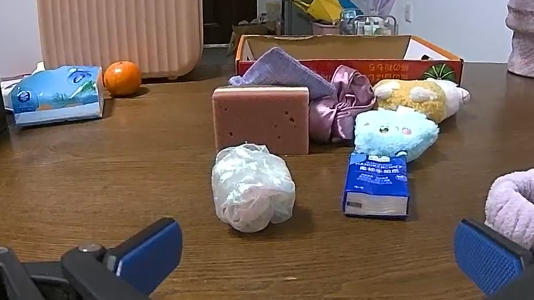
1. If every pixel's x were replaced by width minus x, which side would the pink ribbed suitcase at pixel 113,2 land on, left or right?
Right.
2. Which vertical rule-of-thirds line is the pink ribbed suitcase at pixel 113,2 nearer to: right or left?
Left.
